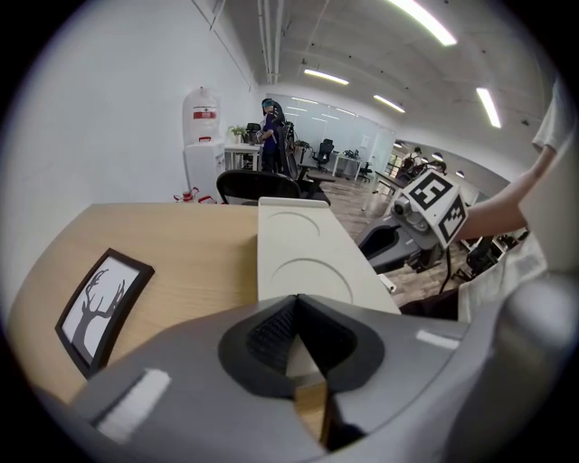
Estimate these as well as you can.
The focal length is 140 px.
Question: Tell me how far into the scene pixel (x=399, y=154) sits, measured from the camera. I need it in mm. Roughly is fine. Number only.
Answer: 4068

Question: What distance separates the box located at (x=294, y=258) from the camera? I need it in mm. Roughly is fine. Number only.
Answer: 148

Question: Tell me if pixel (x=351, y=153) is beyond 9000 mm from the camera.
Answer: no

